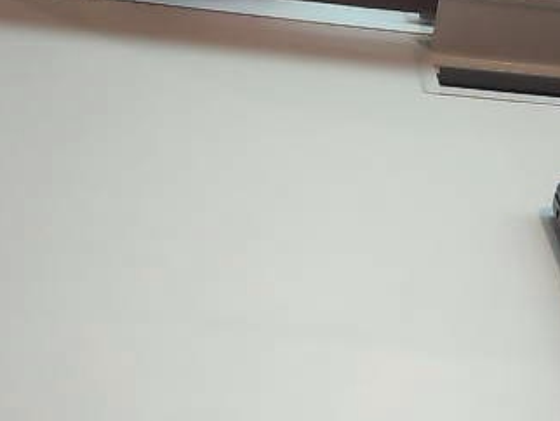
- Under 90 centimetres from the camera, the spot at pixel <489, 213>? Answer yes or no.
- yes
- Is the gap between the camera and the spot at pixel <251, 187> smaller than 40 centimetres? Answer yes or no.
- no
- Compute the depth of the spot at pixel <66, 103> in camera coordinates.
- 56.2 centimetres
- How far apart are the spot at pixel <559, 388> and the spot at pixel <350, 402> in real space, point to point?
- 9.3 centimetres
- distance from camera to the spot at pixel <559, 388>?
- 33.1 centimetres
- Is the camera more than 40 centimetres away from the spot at pixel <221, 160>? Answer yes or no.
- yes
- Is the spot at pixel <421, 98> more distant from the camera than 30 centimetres? Answer yes or no.
- yes
- What's the range from the camera to the spot at pixel <350, 402>?
- 31.6 centimetres
